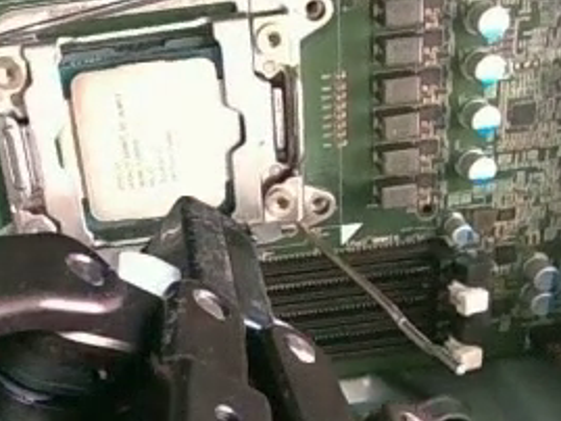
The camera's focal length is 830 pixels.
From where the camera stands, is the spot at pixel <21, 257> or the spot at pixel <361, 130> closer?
The spot at pixel <21, 257> is nearer the lens.
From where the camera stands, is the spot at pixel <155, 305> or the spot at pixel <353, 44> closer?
The spot at pixel <155, 305> is nearer the lens.
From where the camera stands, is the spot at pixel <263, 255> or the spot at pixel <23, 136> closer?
The spot at pixel <23, 136> is nearer the lens.
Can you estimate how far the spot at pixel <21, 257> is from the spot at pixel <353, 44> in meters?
Estimated: 0.152 m.
